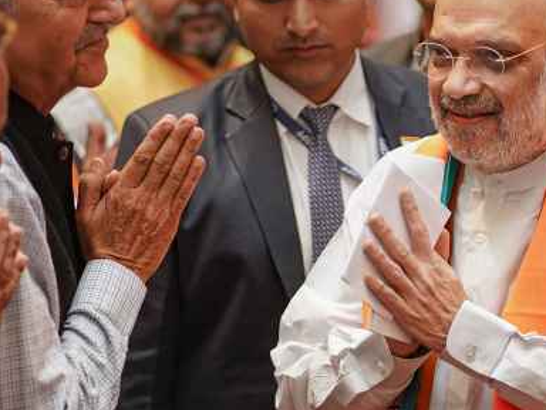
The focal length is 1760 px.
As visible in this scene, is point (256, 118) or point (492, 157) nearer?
point (492, 157)

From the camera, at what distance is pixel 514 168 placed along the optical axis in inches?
125

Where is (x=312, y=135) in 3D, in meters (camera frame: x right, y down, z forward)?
(0.08, -0.15, 3.76)

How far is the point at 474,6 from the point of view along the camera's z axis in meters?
3.13

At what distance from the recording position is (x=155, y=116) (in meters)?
3.71

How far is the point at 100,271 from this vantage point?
300cm

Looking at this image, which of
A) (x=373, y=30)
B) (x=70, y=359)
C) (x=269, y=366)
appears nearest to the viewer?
(x=70, y=359)

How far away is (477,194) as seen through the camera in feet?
10.6

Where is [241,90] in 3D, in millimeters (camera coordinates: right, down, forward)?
(-69, -247, 3811)

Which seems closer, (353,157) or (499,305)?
(499,305)

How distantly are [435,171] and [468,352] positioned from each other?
49 centimetres

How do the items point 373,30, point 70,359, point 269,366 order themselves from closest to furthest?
point 70,359 → point 269,366 → point 373,30

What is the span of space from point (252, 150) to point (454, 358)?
0.96 meters

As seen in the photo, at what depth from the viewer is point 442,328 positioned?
2881mm

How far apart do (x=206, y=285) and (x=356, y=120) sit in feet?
1.69

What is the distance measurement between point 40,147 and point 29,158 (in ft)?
0.23

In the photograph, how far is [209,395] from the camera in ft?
11.8

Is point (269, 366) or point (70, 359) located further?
point (269, 366)

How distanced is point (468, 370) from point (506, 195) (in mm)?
437

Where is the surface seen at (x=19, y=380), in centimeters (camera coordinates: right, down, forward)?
(-39, 27, 273)

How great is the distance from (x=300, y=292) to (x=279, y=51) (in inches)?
28.6

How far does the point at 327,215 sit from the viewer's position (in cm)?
366

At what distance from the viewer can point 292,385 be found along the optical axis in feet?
10.2
